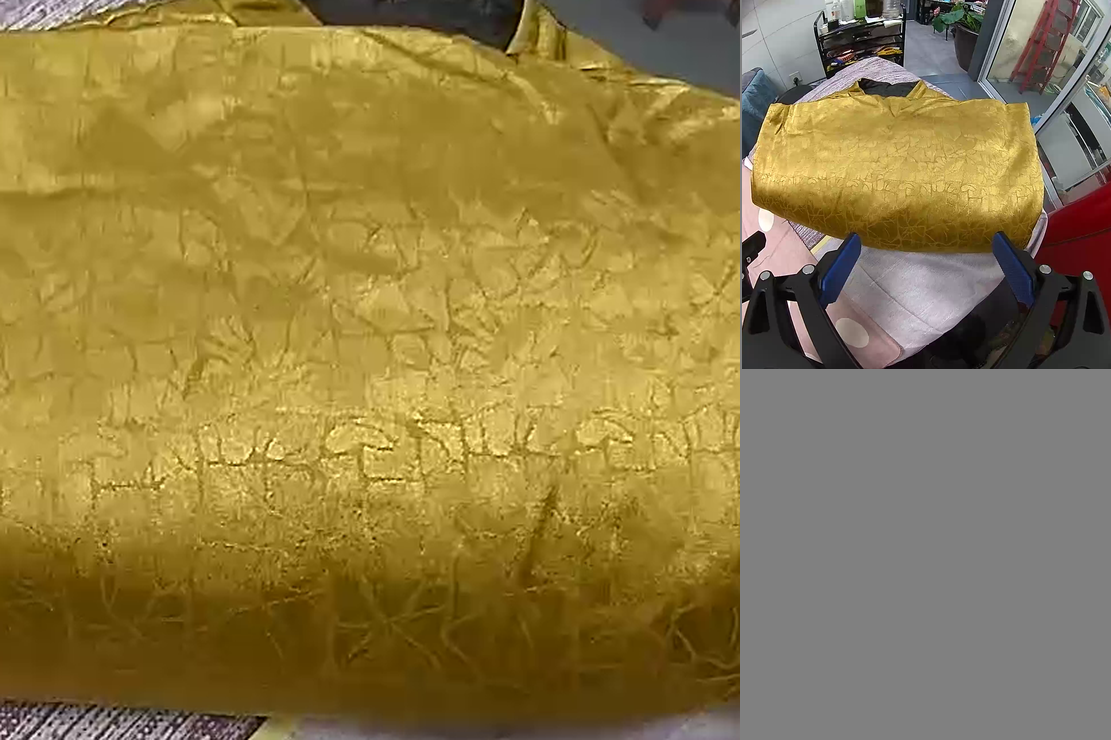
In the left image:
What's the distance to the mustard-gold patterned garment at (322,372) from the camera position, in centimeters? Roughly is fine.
22cm
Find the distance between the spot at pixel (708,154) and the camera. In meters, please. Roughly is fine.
0.29m
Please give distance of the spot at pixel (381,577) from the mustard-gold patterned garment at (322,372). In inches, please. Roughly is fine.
2in
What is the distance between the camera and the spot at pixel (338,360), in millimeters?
221mm
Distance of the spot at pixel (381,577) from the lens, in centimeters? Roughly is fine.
21cm
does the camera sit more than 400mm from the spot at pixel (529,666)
nope
